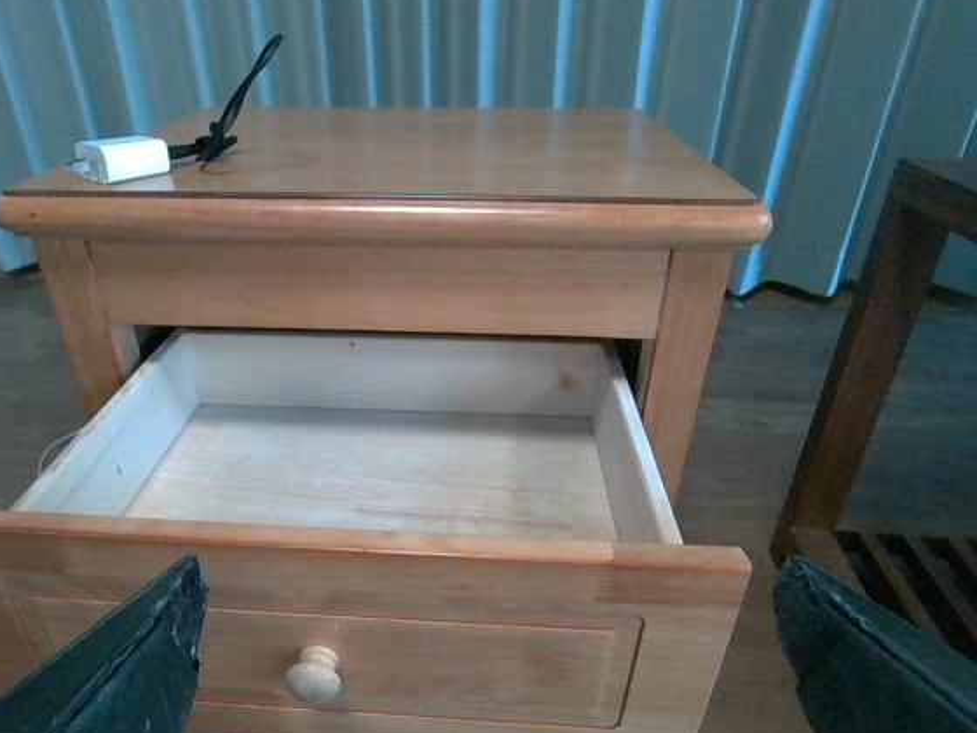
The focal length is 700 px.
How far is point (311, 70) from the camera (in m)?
1.447
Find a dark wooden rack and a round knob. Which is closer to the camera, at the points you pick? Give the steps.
Dark wooden rack: at (862, 370), depth ≈ 70.2 cm
Round knob: at (316, 676), depth ≈ 31.4 cm
Comparison: 31.4 < 70.2
Answer: round knob
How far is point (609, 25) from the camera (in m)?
1.347
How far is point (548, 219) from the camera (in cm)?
41.1
